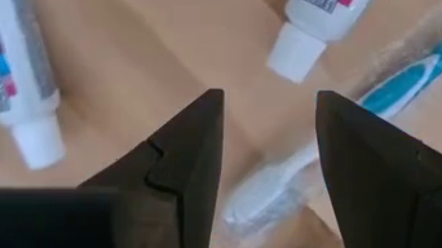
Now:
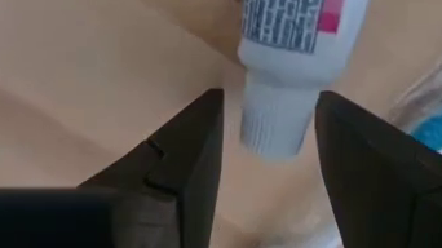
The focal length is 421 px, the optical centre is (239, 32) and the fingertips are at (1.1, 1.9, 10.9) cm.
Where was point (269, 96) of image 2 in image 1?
[297, 36]
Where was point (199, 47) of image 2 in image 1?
out of view
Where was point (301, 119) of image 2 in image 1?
[313, 57]
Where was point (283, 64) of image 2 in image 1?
[312, 17]
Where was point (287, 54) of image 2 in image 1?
[316, 10]
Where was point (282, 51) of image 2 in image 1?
[314, 6]
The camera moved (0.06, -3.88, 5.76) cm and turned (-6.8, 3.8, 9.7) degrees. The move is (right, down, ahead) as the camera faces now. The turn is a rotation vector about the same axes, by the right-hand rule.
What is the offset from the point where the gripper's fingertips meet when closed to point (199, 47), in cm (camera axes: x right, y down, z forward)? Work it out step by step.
Same point in image 1: out of view, so can't triangulate
Estimated depth ≈ 10.9 cm
Right of the camera = (x − centre x) × depth / focal length = (199 − 239) × 10.9 / 421 = -1.0 cm
Down from the camera = (y − centre y) × depth / focal length = (47 − 32) × 10.9 / 421 = 0.4 cm
From the fingertips = (right, down, depth) − fingertips = (-1.0, 0.4, 10.9) − (1.1, 1.9, 10.9) = (-2.1, -1.5, 0.0) cm
Between the fingers? maybe
